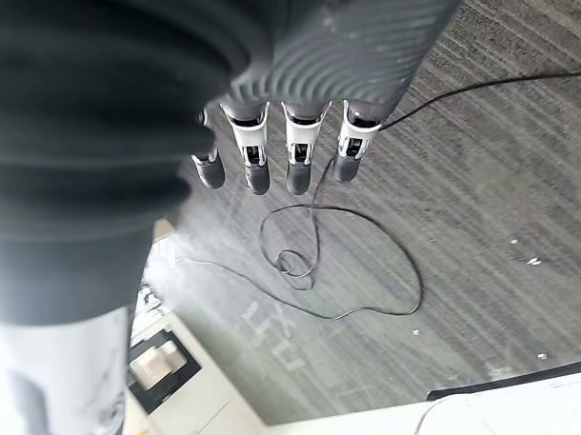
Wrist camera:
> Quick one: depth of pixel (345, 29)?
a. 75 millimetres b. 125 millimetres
a
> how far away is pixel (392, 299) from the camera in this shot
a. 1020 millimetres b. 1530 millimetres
a
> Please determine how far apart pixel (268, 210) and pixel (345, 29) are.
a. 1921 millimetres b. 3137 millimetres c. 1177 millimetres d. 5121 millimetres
c
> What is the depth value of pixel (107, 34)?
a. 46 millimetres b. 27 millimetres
a
